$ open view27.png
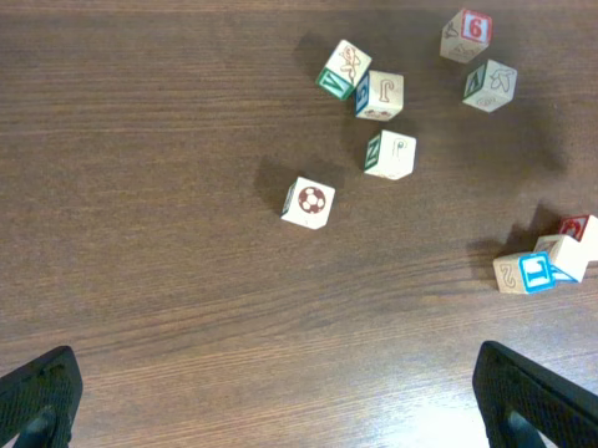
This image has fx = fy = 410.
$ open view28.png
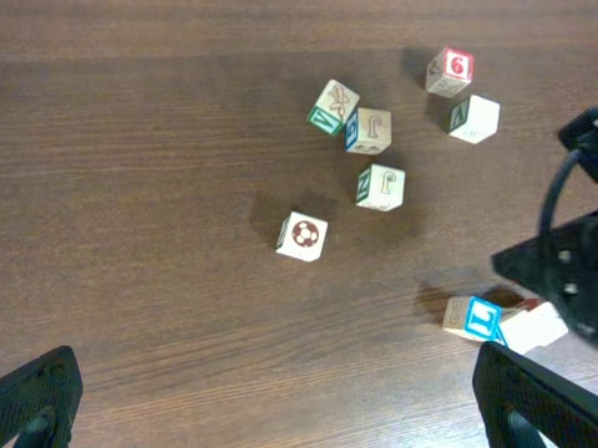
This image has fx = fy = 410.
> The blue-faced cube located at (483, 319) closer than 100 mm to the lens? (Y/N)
N
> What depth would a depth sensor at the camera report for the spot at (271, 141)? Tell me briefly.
It's 357 mm away.
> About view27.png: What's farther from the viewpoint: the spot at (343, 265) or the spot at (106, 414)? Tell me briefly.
The spot at (343, 265).
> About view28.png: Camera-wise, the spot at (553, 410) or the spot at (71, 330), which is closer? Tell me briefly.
The spot at (553, 410), by the look of it.
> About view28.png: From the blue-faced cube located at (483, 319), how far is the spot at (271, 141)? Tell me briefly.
About 235 mm, straight-line.
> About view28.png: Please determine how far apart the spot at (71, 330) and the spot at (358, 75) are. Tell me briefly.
It's about 332 mm.
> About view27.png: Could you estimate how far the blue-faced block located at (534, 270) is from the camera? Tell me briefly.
The depth is 342 mm.
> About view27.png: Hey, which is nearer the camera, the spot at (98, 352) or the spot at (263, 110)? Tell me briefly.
The spot at (98, 352) is closer.
